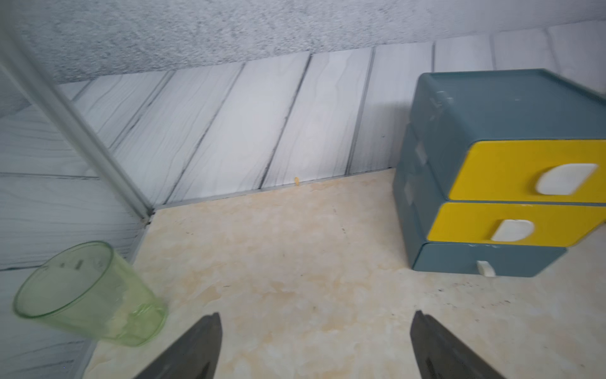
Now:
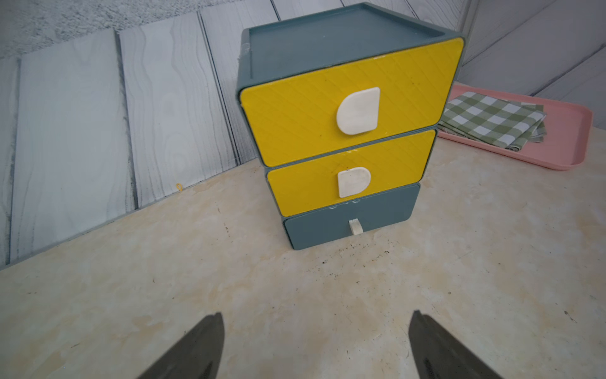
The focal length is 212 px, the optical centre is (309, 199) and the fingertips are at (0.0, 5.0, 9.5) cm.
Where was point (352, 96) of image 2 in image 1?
[567, 165]
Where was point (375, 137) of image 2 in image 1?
[556, 200]
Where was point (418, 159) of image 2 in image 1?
[582, 228]
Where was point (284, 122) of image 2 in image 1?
[490, 170]
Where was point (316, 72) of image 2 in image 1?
[544, 141]
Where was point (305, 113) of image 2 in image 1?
[512, 168]
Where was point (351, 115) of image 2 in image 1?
[555, 179]
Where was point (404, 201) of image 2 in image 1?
[541, 260]
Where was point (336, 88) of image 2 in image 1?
[554, 156]
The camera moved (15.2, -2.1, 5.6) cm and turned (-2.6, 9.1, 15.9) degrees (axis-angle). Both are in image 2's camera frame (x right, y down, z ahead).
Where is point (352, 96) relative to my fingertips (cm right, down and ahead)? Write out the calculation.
Same point in image 1: (567, 165)
Lens distortion: small
Corrected for the turn = (567, 165) rotated by (2.6, -9.1, -15.9) degrees = (483, 105)
Disparity in x = 483 - 352 = 131 px
Pixels from centre = 483 - 309 = 174 px
Depth = (focal length · move right - pixels from centre · move ahead) / disparity = (212 · 15.2 - 174 · 5.6) / 131 = (3222.4 - 974.4) / 131 = 2248 / 131 = 17.2 cm
Right of the camera ≈ 3.4 cm
Down from the camera ≈ -7.9 cm
From the fingertips = (right, down, depth) - fingertips = (3.4, -7.9, 17.2) - (0.0, 5.0, 9.5) = (3.4, -12.9, 7.7) cm
Would the fingertips close on that exact spot? no
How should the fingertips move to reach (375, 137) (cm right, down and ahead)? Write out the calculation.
Same point in image 1: (556, 200)
Lens distortion: small
Corrected for the turn = (556, 200) rotated by (2.6, -9.1, -15.9) degrees = (482, 137)
Disparity in x = 482 - 375 = 107 px
Pixels from centre = 482 - 309 = 173 px
Depth = (focal length · move right - pixels from centre · move ahead) / disparity = (212 · 15.2 - 173 · 5.6) / 107 = (3222.4 - 968.8) / 107 = 2253.6 / 107 = 21.1 cm
Right of the camera ≈ 6.5 cm
Down from the camera ≈ -5.8 cm
From the fingertips = (right, down, depth) - fingertips = (6.5, -5.8, 21.1) - (0.0, 5.0, 9.5) = (6.5, -10.8, 11.6) cm
Would the fingertips close on that exact spot? no
